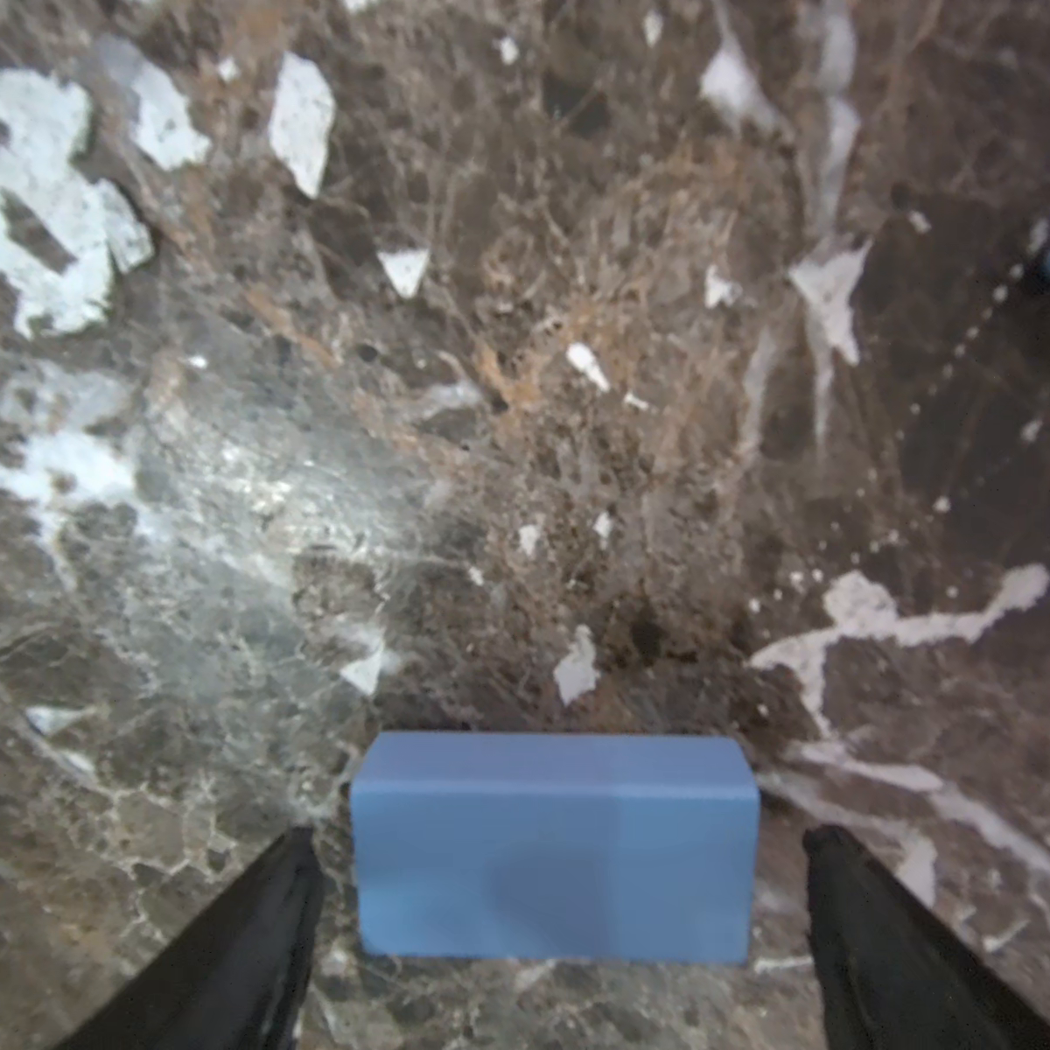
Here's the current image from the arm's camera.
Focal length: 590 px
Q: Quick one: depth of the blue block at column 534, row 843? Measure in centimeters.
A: 8.7 centimeters
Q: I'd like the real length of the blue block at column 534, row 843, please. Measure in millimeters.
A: 60 millimeters
